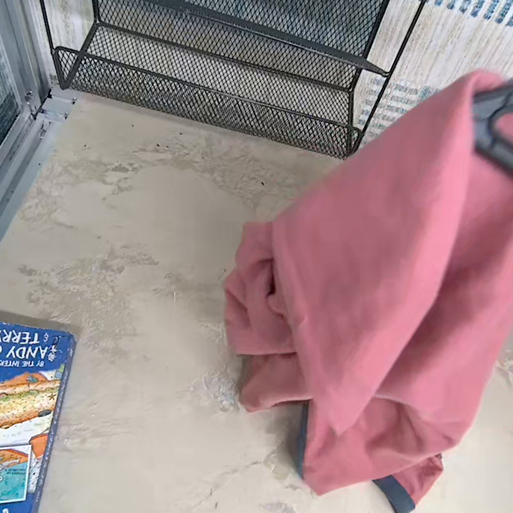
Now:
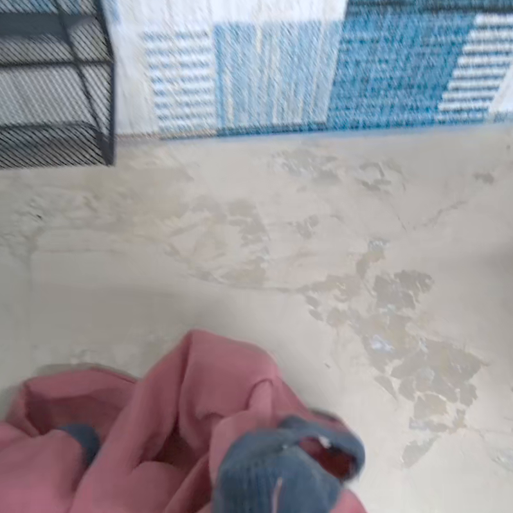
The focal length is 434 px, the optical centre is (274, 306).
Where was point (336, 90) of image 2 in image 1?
hidden
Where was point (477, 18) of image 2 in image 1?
out of view
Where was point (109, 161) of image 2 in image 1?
[349, 159]
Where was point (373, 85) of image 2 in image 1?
out of view
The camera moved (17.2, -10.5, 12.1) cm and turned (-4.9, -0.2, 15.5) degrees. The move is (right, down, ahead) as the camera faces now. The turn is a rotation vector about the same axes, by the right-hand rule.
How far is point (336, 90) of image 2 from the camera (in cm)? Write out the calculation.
Same point in image 1: hidden, so can't triangulate
Estimated depth ≈ 49.1 cm
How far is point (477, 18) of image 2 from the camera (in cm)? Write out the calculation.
Same point in image 1: out of view, so can't triangulate
Estimated depth ≈ 44.7 cm
